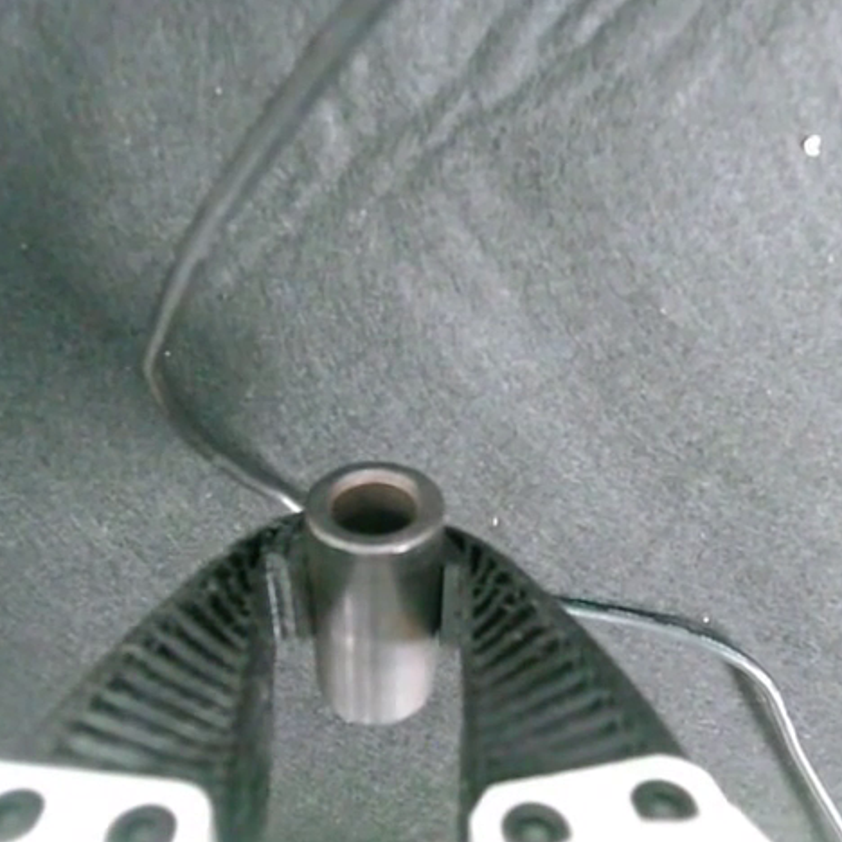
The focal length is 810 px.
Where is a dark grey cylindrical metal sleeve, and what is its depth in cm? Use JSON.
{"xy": [373, 515], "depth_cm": 12.6}
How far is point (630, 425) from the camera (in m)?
0.167
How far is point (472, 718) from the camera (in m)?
0.091
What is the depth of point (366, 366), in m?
0.161
